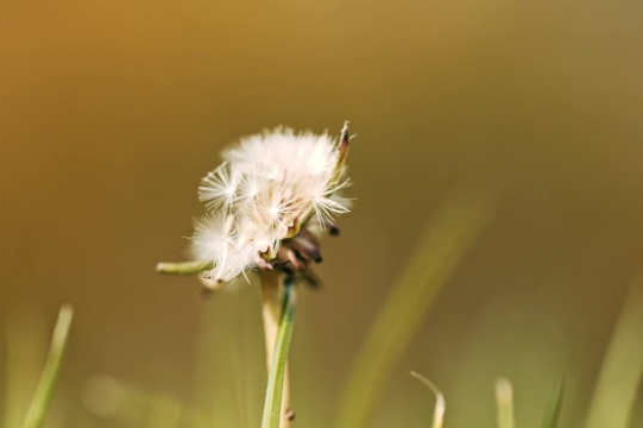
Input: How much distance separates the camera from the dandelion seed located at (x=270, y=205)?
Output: It's roughly 18.2 cm from the lens.
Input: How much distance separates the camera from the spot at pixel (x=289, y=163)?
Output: It's roughly 18.7 cm from the lens.
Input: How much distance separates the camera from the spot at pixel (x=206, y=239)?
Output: It's roughly 19.1 cm from the lens.
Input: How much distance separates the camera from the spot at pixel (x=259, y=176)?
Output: It's roughly 18.6 cm from the lens.
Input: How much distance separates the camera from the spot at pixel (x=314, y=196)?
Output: It's roughly 17.9 cm from the lens.
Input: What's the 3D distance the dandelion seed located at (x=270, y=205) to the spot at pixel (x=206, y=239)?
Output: Somewhere around 1.3 cm.
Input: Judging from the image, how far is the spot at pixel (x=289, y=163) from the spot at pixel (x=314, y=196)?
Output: The distance is about 1.0 cm.
